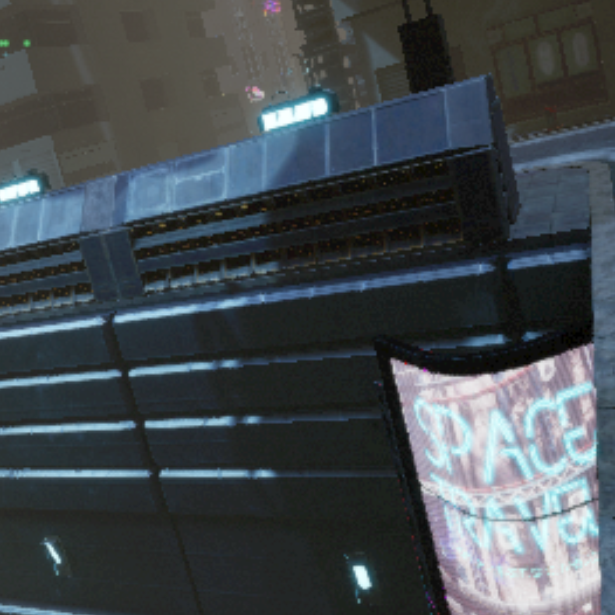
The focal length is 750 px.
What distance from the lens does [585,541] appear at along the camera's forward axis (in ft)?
36.1

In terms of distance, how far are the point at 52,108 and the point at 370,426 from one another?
1974cm

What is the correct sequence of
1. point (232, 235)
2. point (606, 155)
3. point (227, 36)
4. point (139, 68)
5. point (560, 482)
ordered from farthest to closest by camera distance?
point (227, 36) → point (139, 68) → point (606, 155) → point (232, 235) → point (560, 482)

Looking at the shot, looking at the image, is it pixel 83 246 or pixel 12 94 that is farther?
pixel 12 94

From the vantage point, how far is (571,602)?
11622 millimetres

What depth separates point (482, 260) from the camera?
33.4ft

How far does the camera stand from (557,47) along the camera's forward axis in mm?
20828

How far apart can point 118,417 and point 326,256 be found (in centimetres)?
480

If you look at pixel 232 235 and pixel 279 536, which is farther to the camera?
pixel 279 536

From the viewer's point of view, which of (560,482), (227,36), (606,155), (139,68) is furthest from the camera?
(227,36)

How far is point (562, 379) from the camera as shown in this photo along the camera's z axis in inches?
400

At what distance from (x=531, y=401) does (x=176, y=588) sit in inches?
281

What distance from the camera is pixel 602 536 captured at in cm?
408

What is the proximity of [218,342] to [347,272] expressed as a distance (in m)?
2.21

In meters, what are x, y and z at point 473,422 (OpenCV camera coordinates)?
(2.03, 1.48, 10.68)

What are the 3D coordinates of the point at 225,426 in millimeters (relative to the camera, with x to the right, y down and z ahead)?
(-1383, 1863, 11920)

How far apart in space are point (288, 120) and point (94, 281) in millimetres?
4176

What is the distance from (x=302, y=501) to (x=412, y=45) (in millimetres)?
7204

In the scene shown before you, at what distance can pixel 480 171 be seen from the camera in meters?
10.00

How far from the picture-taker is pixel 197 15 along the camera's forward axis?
123 ft

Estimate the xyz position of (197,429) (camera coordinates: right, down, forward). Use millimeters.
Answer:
(-1858, 1948, 12104)

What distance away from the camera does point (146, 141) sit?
99.4 feet

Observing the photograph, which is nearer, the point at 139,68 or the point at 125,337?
the point at 125,337
